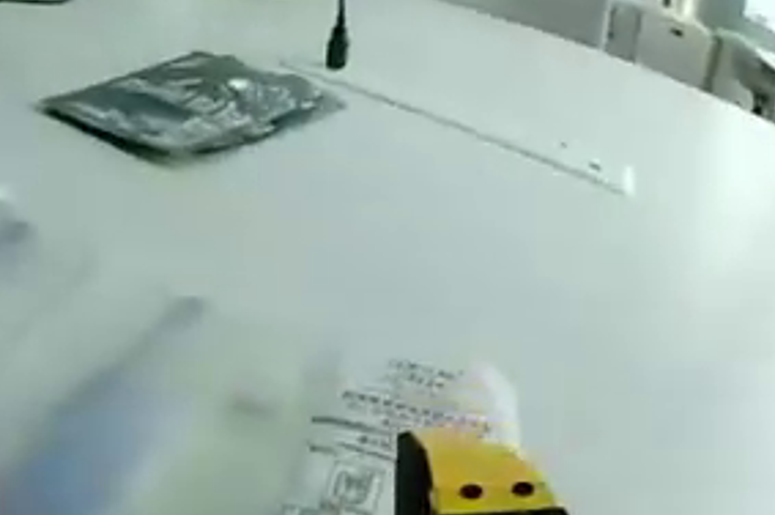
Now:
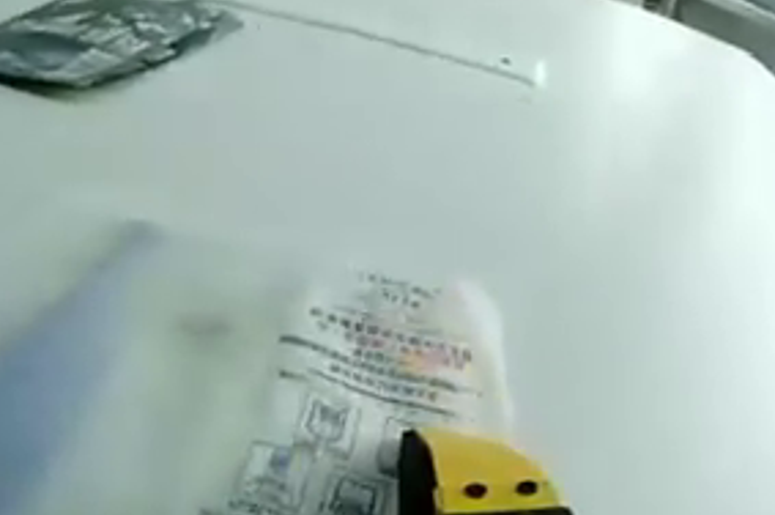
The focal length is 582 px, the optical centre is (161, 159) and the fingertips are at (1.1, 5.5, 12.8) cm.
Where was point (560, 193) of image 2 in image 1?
[619, 305]
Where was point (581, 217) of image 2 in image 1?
[635, 331]
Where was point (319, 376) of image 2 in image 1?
[346, 448]
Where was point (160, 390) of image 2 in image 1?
[206, 453]
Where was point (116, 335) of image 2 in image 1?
[175, 396]
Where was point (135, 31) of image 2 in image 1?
[239, 104]
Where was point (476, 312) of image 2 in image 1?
[492, 390]
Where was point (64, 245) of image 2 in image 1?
[139, 306]
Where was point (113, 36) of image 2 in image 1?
[217, 107]
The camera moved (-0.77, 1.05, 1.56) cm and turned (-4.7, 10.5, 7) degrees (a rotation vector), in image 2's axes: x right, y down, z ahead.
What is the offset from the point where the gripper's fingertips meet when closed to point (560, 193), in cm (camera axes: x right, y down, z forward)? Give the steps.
In image 1: (619, 305)
Lens distortion: too large to triangulate
Depth by eye ≈ 21.5 cm
Right of the camera ≈ 17.8 cm
Down from the camera ≈ 1.5 cm
From the fingertips = (right, down, depth) - fingertips = (17.8, 1.5, 21.5) - (1.1, 5.5, 12.8) = (16.7, -4.0, 8.7) cm
Between the fingers? no
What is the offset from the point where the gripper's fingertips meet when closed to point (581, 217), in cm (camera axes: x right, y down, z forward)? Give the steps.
In image 1: (635, 331)
Lens distortion: too large to triangulate
Depth by eye ≈ 19.9 cm
Right of the camera ≈ 17.9 cm
Down from the camera ≈ 2.5 cm
From the fingertips = (right, down, depth) - fingertips = (17.9, 2.5, 19.9) - (1.1, 5.5, 12.8) = (16.8, -3.0, 7.1) cm
Between the fingers? no
